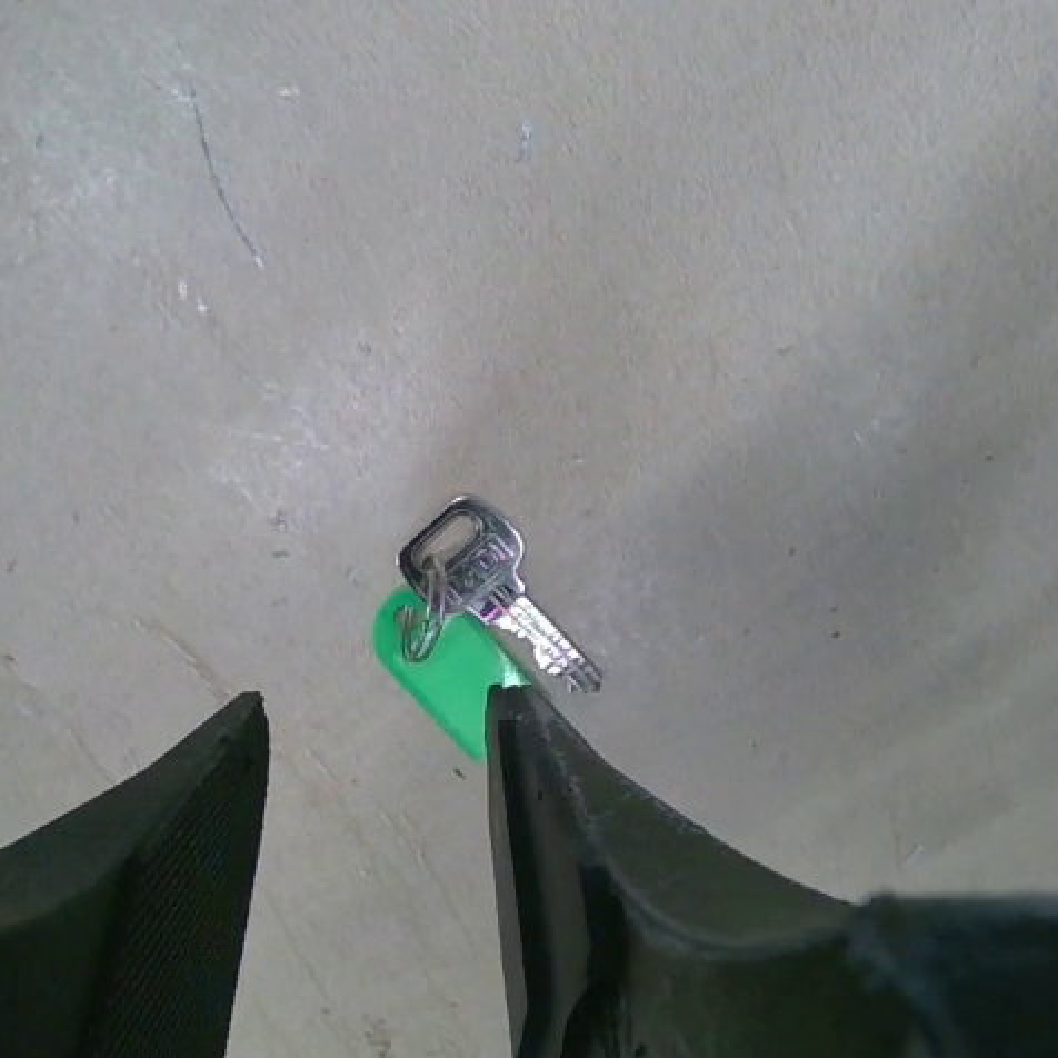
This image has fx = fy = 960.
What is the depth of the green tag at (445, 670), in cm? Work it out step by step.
Physical size ≈ 2.2 cm
Edges: (415, 700), (487, 630)
Apparent size = √((487 − 415)² + (700 − 630)²) = 100 px
Distance from the camera = focal length × physical size ÷ apparent size = 960 × 2.2 ÷ 100 = 21.1 cm
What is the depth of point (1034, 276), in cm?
17.1
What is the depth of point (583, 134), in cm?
17.2
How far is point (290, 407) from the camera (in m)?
0.197
